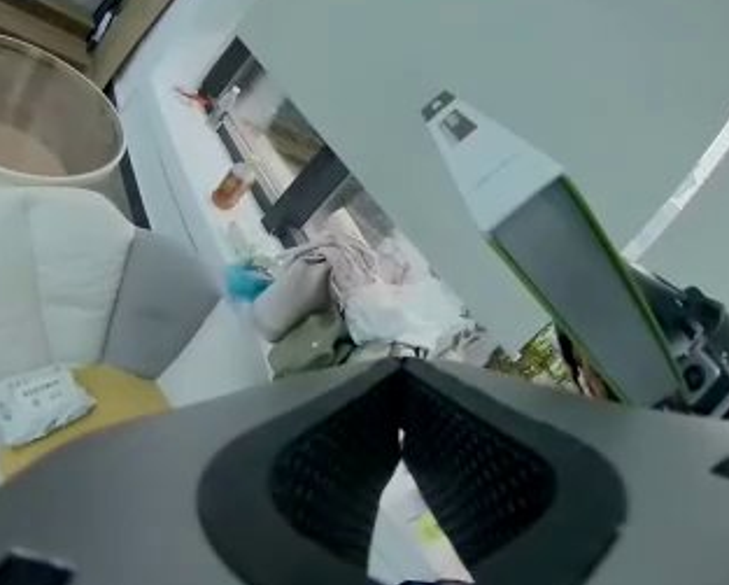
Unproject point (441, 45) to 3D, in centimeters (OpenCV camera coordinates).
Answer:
(21.7, -70.3, 82.9)

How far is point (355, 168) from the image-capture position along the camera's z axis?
3.254 ft

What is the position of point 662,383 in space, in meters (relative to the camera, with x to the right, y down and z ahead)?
(0.175, 0.066, 0.177)

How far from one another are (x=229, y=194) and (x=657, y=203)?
1.20 meters

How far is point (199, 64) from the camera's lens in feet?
4.53

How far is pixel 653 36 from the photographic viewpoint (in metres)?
0.55

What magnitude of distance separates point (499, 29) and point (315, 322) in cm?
92.7

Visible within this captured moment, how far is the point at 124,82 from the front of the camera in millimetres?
1455

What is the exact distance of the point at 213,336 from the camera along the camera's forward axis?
0.86 metres

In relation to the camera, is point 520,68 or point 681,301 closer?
point 681,301

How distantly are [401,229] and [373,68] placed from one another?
0.53 meters

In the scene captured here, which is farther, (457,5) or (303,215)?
(303,215)

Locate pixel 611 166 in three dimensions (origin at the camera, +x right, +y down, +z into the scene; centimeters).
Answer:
(56.7, -26.0, 65.6)

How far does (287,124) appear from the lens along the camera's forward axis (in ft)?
5.32

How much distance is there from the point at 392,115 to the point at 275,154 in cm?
87.6

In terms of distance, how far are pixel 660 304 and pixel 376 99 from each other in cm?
96.3

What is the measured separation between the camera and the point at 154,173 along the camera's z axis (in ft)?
3.96

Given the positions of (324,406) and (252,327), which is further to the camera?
(252,327)

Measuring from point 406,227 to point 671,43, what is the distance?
85.7 cm

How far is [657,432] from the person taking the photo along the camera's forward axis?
0.209 ft

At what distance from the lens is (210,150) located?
129.4 centimetres

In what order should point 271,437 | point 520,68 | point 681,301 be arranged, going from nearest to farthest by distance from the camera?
point 271,437
point 681,301
point 520,68

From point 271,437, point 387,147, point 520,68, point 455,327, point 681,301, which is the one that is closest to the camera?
point 271,437
